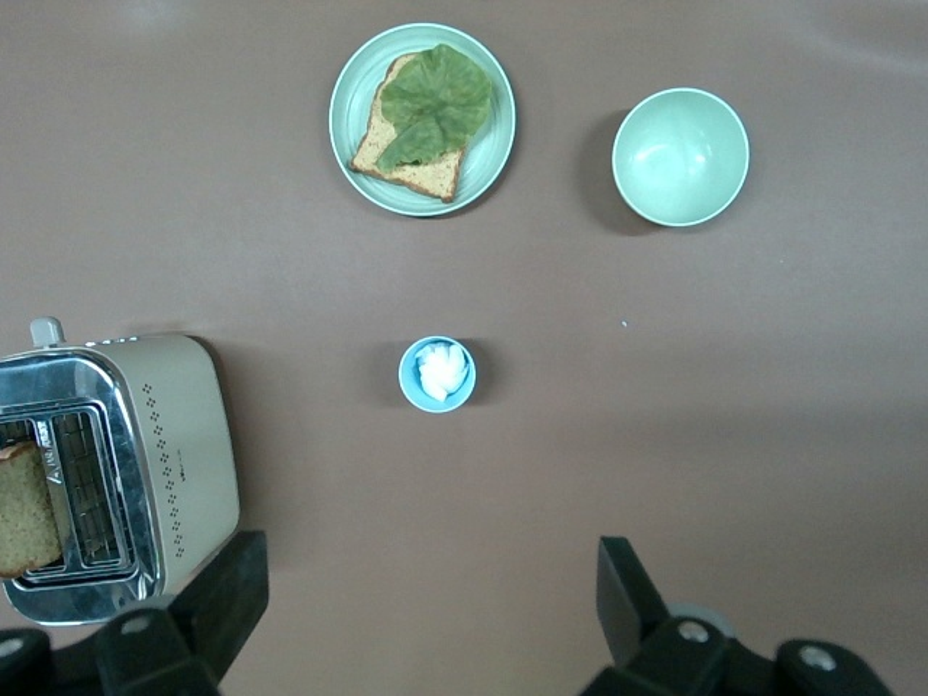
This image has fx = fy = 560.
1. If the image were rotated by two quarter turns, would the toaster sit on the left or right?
right
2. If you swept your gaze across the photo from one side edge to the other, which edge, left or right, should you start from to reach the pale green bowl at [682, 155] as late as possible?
left
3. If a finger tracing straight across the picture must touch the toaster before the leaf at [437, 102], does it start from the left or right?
left
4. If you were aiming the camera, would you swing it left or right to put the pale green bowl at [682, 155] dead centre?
right
